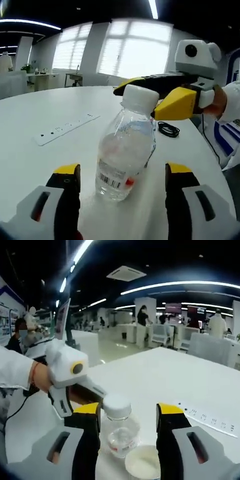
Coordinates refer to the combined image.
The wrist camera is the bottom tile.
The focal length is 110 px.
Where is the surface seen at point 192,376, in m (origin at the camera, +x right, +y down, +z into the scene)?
(0.370, 0.087, 0.444)

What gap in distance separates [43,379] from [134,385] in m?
0.342

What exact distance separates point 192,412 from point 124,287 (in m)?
5.017

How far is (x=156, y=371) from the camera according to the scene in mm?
527

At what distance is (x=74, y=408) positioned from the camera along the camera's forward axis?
0.309 meters

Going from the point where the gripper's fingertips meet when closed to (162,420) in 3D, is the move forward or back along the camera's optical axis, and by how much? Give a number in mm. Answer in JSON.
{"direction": "back", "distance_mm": 57}

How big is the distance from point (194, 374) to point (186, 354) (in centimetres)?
35.1

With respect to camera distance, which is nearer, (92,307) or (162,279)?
(162,279)

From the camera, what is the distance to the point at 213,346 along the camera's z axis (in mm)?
676

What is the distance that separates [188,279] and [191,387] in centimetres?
396.2

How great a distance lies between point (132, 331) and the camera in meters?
4.027

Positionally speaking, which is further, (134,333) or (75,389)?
(134,333)

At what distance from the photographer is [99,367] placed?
0.598 metres

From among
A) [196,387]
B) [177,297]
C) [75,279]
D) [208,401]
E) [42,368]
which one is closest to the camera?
[42,368]

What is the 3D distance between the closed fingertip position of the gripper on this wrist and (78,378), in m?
0.123

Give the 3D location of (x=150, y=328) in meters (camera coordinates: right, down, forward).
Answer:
(0.984, -1.005, 3.199)

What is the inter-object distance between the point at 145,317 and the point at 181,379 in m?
3.250

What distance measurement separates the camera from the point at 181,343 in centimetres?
204.1

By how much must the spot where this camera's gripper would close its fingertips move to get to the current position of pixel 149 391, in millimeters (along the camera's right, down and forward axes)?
(93, 70, 257)

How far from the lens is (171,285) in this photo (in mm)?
3287

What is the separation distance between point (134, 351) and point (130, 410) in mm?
3284

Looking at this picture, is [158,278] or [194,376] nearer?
[194,376]

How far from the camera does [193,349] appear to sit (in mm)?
840

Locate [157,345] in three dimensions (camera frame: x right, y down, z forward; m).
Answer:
(1.103, -0.436, 2.985)

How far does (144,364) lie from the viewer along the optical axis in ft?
2.012

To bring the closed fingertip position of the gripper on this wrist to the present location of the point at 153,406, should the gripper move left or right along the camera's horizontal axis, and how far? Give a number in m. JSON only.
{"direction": "right", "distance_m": 0.088}

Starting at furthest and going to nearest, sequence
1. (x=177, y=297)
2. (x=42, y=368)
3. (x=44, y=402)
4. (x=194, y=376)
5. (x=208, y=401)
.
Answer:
(x=177, y=297), (x=194, y=376), (x=44, y=402), (x=208, y=401), (x=42, y=368)
